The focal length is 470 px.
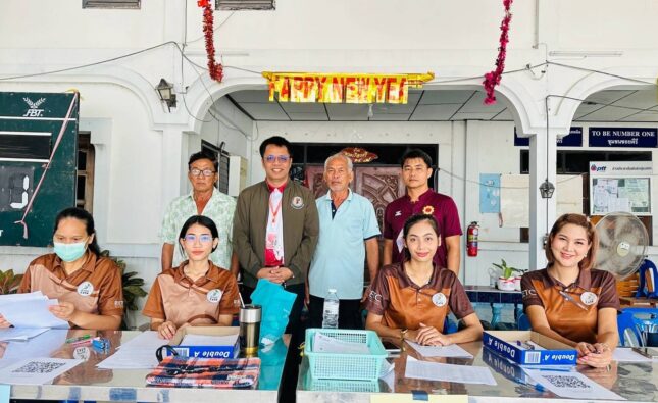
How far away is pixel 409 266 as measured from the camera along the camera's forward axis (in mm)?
2277

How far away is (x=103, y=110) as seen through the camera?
175 inches

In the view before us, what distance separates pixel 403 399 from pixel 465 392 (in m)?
0.19

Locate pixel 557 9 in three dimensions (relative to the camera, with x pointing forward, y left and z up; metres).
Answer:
(4.24, -2.05, 1.72)

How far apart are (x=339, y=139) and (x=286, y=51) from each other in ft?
9.36

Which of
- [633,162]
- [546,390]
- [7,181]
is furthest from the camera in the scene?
[633,162]

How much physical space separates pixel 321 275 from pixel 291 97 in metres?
1.83

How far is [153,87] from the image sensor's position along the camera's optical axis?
14.3 feet

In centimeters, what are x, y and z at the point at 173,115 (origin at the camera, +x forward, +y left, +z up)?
(430, 141, 78)

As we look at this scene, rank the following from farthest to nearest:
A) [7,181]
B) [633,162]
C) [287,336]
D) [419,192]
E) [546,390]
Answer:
[633,162]
[7,181]
[419,192]
[287,336]
[546,390]

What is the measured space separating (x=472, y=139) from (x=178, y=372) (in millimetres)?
6084

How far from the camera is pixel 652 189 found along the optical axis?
6.69m

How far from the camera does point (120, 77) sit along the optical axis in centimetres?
438

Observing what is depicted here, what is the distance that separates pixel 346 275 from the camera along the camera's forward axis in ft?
9.88

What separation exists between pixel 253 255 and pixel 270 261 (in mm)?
127

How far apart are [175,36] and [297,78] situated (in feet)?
4.03

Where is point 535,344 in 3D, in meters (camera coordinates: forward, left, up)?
(1.95, -0.85, -0.59)

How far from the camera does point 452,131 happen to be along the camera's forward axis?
6914 mm

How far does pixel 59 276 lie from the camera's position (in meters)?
2.30

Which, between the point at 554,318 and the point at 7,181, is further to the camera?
the point at 7,181

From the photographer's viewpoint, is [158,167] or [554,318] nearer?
[554,318]

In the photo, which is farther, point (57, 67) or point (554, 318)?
point (57, 67)

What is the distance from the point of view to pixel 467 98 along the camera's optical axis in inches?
221
